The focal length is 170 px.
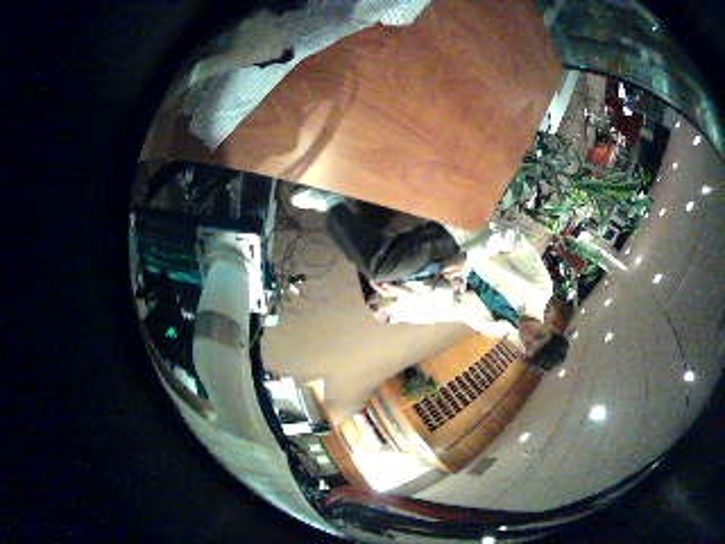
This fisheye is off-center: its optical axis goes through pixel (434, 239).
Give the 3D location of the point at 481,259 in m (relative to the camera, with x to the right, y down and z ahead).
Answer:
(0.213, 0.092, 0.757)

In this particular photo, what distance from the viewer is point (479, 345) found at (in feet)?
14.676

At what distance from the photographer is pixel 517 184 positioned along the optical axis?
64.9 cm

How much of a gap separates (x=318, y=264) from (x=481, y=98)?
1.225 metres

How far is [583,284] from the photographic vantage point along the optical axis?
483.0 cm

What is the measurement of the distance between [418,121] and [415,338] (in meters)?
3.163

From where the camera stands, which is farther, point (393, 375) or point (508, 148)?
point (393, 375)

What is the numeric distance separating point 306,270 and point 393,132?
3.841 ft

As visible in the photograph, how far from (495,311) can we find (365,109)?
890 millimetres

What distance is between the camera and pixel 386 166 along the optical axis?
0.730 feet

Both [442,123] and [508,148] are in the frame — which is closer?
[442,123]

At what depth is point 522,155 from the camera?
38.6 centimetres

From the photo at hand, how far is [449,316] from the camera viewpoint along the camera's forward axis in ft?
2.623

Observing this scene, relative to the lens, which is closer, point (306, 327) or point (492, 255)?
point (492, 255)

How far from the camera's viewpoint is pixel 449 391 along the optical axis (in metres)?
3.380

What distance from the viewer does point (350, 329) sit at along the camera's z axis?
5.130ft

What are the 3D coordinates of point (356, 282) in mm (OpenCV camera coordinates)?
(-640, 351, 1298)

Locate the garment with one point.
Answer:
(273, 69)
